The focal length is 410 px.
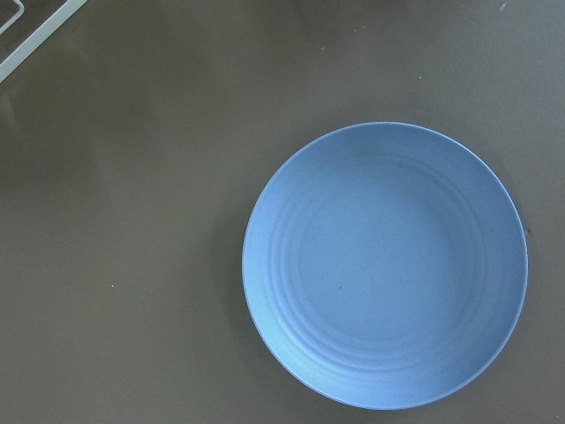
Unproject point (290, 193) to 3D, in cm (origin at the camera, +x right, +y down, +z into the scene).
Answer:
(0.6, -1.8, 33.7)

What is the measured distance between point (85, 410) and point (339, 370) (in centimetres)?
21.4

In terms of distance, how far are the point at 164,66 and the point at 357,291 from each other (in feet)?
0.828

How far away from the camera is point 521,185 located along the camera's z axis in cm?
35.4

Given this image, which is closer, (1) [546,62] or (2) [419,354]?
(2) [419,354]

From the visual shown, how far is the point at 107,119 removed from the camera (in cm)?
35.2

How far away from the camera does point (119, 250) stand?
0.348 metres

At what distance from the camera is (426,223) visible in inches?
13.59

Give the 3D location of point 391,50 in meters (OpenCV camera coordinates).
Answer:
(0.094, -0.142, 0.356)

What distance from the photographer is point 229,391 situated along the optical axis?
0.344m

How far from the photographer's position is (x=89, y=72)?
35.3cm

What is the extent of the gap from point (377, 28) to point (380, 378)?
11.61 inches

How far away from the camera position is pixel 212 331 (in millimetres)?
346

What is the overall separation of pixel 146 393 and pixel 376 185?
0.851 feet

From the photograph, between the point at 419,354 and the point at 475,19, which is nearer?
the point at 419,354

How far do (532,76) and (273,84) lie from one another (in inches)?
8.90

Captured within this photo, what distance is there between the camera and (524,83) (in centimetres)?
35.6

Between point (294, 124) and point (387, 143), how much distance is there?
0.080 meters

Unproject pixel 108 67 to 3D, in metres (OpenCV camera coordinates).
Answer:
(-0.150, -0.126, 0.353)

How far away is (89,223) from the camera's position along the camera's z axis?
1.142 feet
